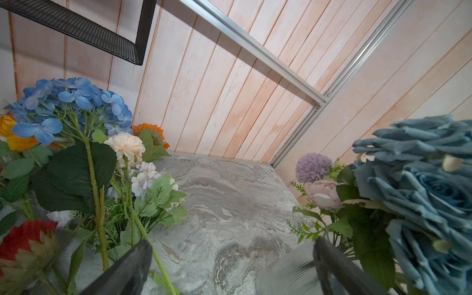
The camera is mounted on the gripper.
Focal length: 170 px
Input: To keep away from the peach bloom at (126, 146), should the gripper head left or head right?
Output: Right
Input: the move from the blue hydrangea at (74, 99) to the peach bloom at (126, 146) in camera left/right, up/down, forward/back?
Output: Right: 5.0cm, down: 7.2cm and forward: 5.8cm
